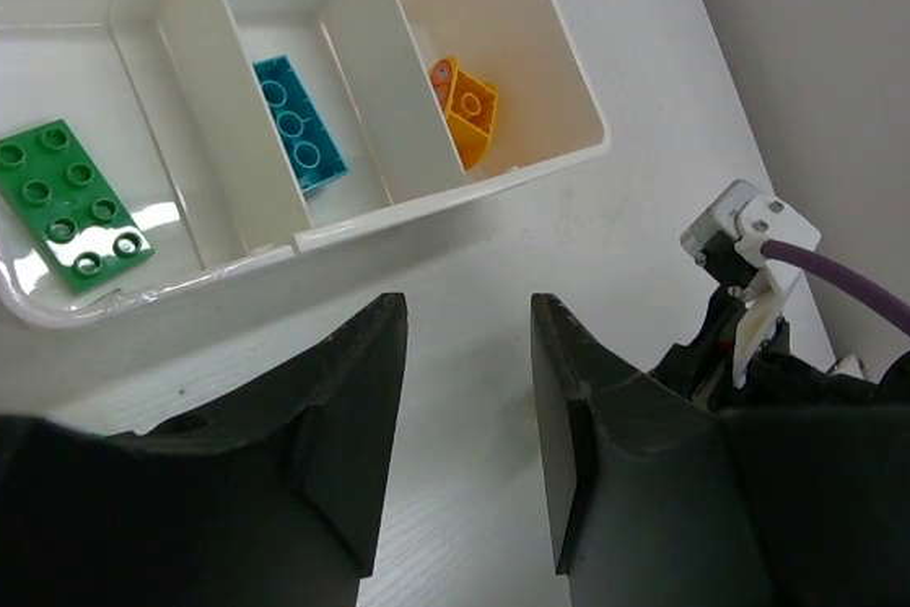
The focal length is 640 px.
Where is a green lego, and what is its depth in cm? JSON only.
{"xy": [64, 204], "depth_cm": 24.0}
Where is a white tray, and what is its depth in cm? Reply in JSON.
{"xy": [386, 223], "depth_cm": 23.7}
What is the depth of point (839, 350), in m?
0.741
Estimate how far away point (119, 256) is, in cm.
24.7
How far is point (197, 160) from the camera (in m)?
0.286
